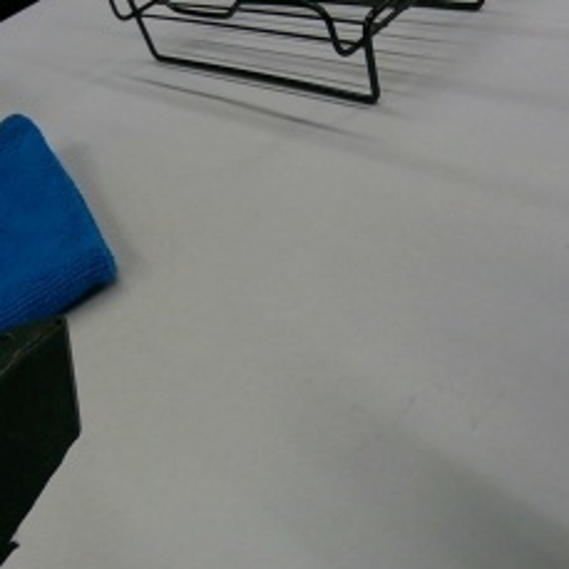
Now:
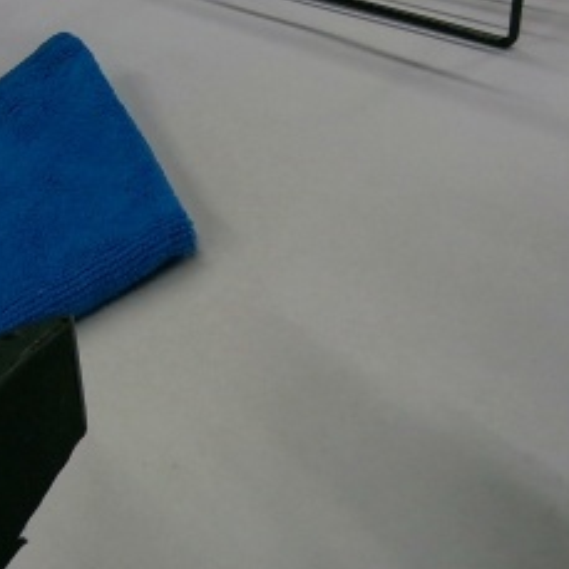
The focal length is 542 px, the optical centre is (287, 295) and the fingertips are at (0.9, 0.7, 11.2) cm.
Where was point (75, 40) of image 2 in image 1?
[26, 120]
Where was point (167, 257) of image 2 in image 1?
[90, 284]
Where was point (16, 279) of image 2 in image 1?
out of view
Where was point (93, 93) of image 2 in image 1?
[39, 160]
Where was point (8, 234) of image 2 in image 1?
out of view
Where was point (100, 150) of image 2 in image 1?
[42, 204]
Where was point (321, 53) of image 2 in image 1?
[228, 117]
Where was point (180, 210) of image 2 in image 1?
[101, 247]
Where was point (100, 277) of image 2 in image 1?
[33, 302]
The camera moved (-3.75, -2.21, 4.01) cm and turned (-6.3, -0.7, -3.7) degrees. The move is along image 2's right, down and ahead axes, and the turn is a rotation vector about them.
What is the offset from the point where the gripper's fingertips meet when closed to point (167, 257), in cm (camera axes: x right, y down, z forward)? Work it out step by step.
Same point in image 1: (90, 284)
Lens distortion: small
Without the rotation = (90, 284) rotated by (6.3, 0.7, 3.7) degrees = (99, 212)
Parallax in x = 99 − 167 = -68 px
Pixels from centre = 99 − 287 = -188 px
Depth = (focal length × move right − pixels from centre × move ahead) / parallax = (542 × (-3.75) − (-188) × 4.01) / (-68) = (-2032.5 − (-753.88)) / (-68) = -1278.62 / (-68) = 18.8 cm
Right of the camera = (x − centre x) × depth / focal length = (167 − 287) × 18.8 / 542 = -4.2 cm
Down from the camera = (y − centre y) × depth / focal length = (257 − 295) × 18.8 / 542 = -1.3 cm
From the fingertips = (right, down, depth) − fingertips = (-4.2, -1.3, 18.8) − (0.9, 0.7, 11.2) = (-5.1, -2.0, 7.6) cm
Between the fingers? no
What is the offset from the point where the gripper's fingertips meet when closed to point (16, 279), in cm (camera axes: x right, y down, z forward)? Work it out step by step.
Same point in image 1: out of view, so can't triangulate
Depth ≈ 18.8 cm
Right of the camera = (x − centre x) × depth / focal length = (16 − 287) × 18.8 / 542 = -9.4 cm
Down from the camera = (y − centre y) × depth / focal length = (279 − 295) × 18.8 / 542 = -0.6 cm
From the fingertips = (right, down, depth) − fingertips = (-9.4, -0.6, 18.8) − (0.9, 0.7, 11.2) = (-10.3, -1.3, 7.6) cm
Between the fingers? no
